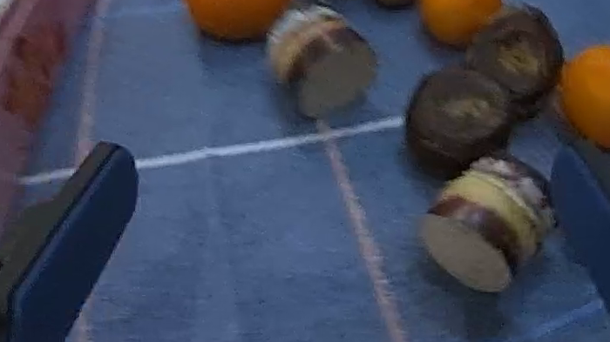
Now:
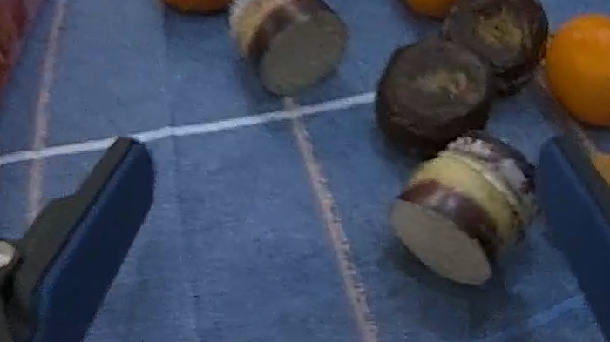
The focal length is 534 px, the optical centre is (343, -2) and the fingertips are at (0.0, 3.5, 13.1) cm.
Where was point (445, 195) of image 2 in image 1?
[471, 210]
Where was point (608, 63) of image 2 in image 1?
out of view
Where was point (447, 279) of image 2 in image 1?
[471, 288]
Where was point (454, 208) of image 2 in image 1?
[479, 221]
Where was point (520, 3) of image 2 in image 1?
[537, 33]
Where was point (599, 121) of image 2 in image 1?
out of view
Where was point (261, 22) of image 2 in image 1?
[299, 51]
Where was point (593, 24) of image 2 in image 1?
[605, 53]
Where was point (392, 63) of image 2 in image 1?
[419, 89]
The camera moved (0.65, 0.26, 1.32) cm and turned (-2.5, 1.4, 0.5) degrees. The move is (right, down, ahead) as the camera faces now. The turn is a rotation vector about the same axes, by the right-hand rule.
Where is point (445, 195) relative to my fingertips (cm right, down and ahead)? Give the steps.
Same point in image 1: (471, 210)
Lens distortion: too large to triangulate
Estimated depth ≈ 11.5 cm
Right of the camera ≈ 2.4 cm
Down from the camera ≈ 4.5 cm
Offset = (right, down, depth) - fingertips = (2.4, 4.5, 11.5) - (0.0, 3.5, 13.1) = (2.4, 1.0, -1.6) cm
Between the fingers? maybe
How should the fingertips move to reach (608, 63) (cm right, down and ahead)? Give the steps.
Same point in image 1: out of view, so can't triangulate
Estimated depth ≈ 15.3 cm
Right of the camera ≈ 8.4 cm
Down from the camera ≈ 2.1 cm
Offset = (right, down, depth) - fingertips = (8.4, 2.1, 15.3) - (0.0, 3.5, 13.1) = (8.4, -1.4, 2.2) cm
Between the fingers? no
